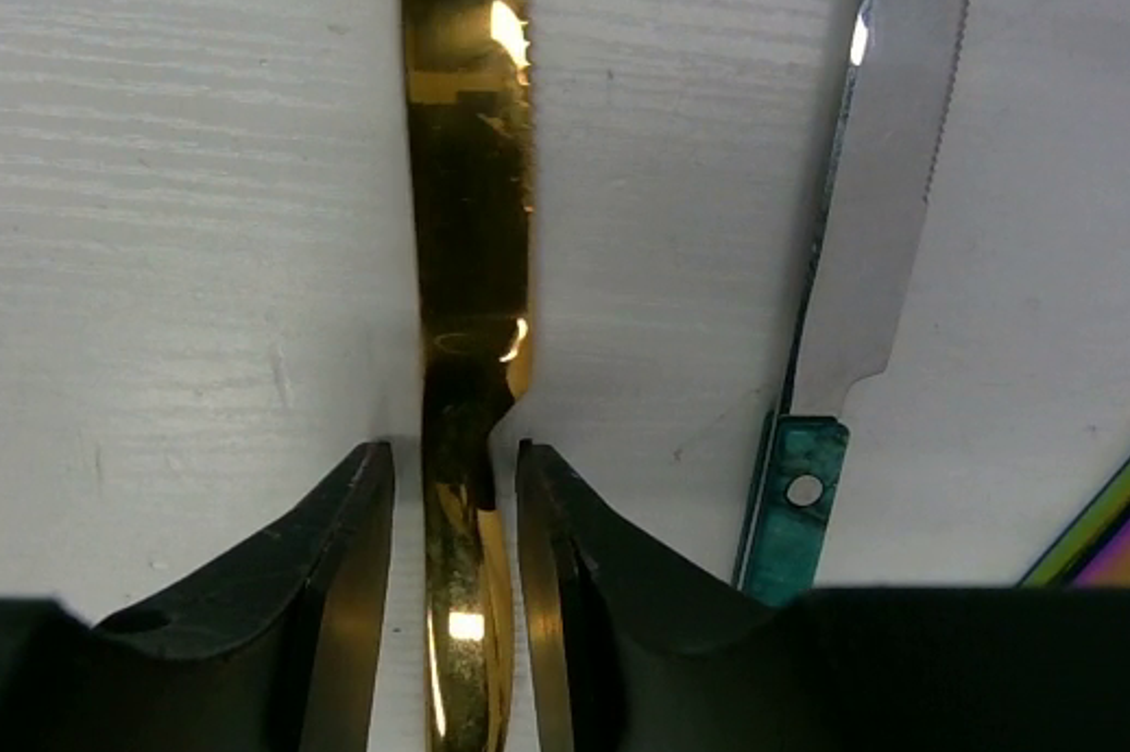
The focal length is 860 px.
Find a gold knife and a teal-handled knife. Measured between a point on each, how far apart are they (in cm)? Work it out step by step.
Gold knife: pixel (467, 216), depth ~ 13.4 cm
Teal-handled knife: pixel (882, 149), depth ~ 13.3 cm
Offset across the image ~ 6.5 cm
Depth offset = 13.4 - 13.3 = 0.1 cm
Total distance = sqrt(offset across the image**2 + depth offset**2) = sqrt(6.5**2 + 0.1**2) = 6.5 cm
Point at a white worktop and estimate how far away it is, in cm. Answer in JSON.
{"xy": [88, 149], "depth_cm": 12.9}
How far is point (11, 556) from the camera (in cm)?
15.6
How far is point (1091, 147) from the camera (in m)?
0.13
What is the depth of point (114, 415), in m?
0.15
